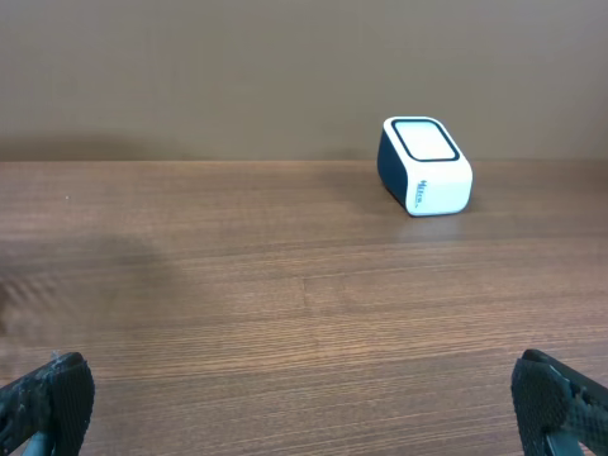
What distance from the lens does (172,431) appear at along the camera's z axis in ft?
0.818

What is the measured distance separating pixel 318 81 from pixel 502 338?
1.311 feet

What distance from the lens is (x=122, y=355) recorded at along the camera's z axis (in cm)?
29.5

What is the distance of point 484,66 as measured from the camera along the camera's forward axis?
59.5 centimetres

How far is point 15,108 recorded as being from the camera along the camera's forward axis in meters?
0.521

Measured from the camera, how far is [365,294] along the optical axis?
1.217 feet

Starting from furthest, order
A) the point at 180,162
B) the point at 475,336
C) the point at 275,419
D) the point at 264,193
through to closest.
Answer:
the point at 180,162 → the point at 264,193 → the point at 475,336 → the point at 275,419

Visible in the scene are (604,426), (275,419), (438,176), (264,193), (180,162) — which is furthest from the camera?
(180,162)

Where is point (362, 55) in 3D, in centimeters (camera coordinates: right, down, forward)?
(8.0, -23.5, 55.7)

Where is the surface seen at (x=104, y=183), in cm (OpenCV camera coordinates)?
(-24.9, -5.6, 51.4)

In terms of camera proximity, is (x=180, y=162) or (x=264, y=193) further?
(x=180, y=162)

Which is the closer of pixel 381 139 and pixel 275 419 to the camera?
pixel 275 419

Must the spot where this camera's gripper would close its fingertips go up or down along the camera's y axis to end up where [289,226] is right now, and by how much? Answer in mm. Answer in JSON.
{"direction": "up", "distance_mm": 36}

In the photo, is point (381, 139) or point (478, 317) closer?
point (478, 317)

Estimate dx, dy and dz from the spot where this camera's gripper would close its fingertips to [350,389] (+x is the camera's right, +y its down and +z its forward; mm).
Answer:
(33, 78, 189)

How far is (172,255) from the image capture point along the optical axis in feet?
1.313

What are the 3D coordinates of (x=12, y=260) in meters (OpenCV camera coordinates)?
(-0.268, 0.030, 0.376)

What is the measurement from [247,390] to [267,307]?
0.084 metres

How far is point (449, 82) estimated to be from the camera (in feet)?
1.966

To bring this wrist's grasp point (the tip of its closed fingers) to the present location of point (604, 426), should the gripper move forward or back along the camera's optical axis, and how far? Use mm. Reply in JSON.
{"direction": "back", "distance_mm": 28}

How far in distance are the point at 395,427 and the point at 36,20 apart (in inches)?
22.14

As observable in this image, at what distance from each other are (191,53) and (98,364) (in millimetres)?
393

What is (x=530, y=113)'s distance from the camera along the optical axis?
65.0 centimetres

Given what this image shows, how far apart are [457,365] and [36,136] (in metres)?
0.573

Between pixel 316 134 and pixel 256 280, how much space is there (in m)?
0.301

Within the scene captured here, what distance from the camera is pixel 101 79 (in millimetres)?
518

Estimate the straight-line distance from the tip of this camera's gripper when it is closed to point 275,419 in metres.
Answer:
0.188
